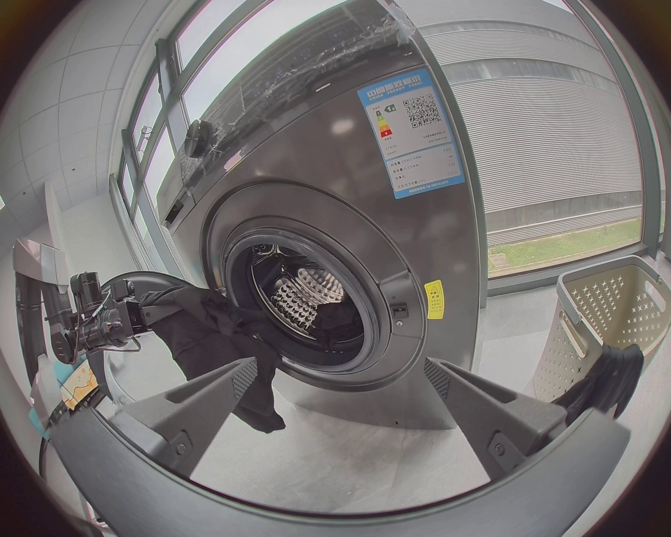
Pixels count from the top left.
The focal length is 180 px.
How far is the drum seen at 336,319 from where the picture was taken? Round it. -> 0.43 m.
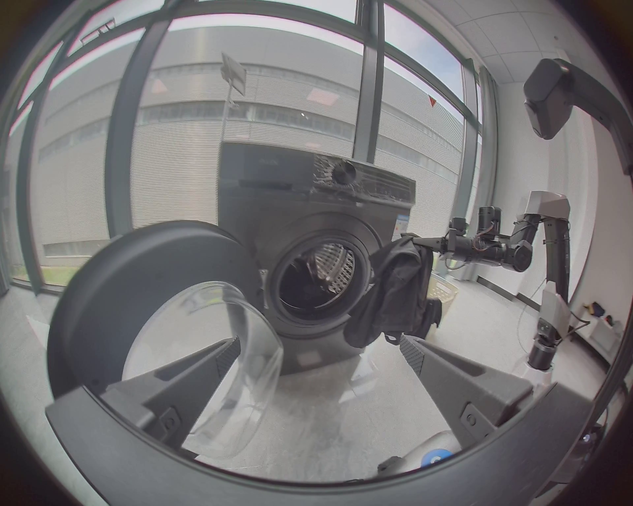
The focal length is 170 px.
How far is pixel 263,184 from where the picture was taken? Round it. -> 0.35 m.
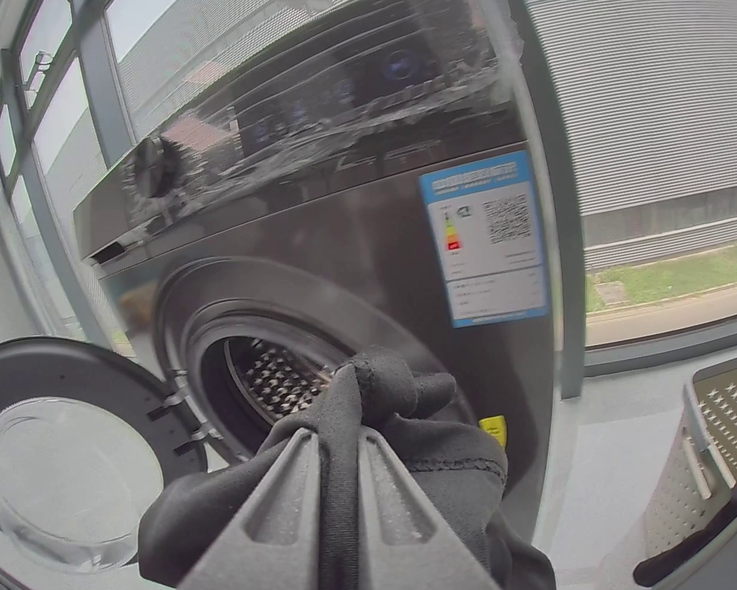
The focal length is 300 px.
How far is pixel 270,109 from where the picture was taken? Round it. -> 0.18 m.
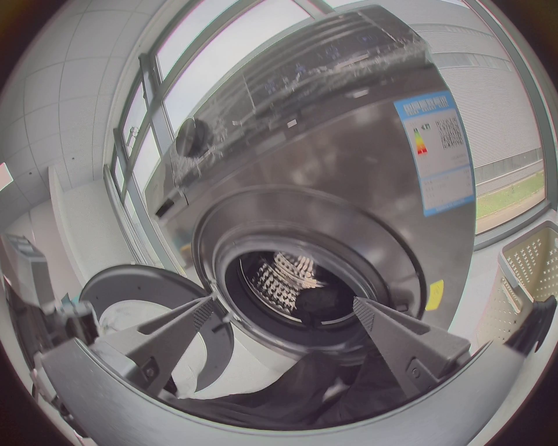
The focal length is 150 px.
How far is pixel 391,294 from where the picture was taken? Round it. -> 0.16 m.
